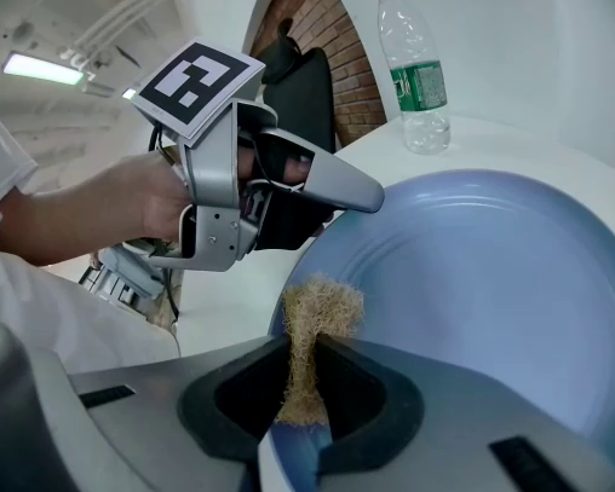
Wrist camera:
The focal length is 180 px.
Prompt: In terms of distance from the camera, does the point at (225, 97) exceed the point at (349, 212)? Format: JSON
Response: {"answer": false}

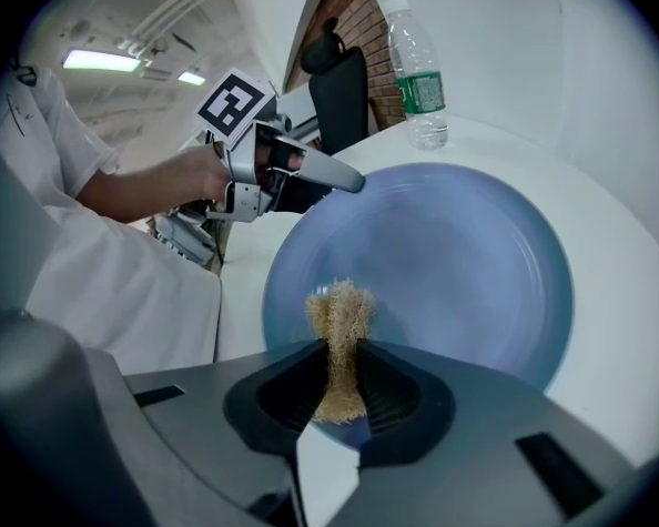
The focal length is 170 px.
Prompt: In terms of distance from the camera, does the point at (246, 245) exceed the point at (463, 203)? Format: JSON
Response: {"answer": true}

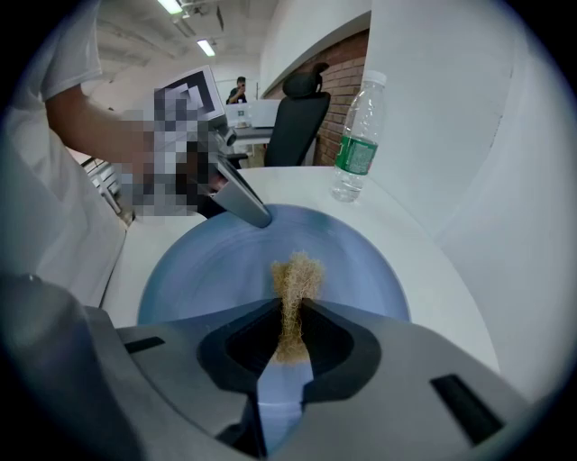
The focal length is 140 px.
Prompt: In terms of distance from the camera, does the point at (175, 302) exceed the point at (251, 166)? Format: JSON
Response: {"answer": false}

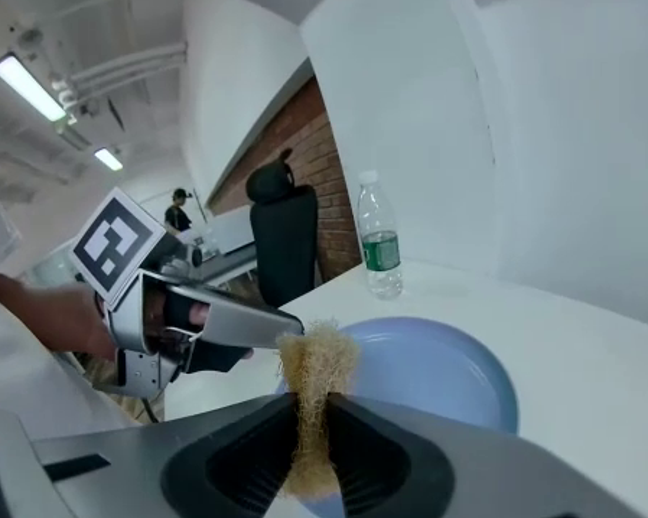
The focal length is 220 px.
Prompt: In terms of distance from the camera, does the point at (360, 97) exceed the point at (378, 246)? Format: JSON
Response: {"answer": true}

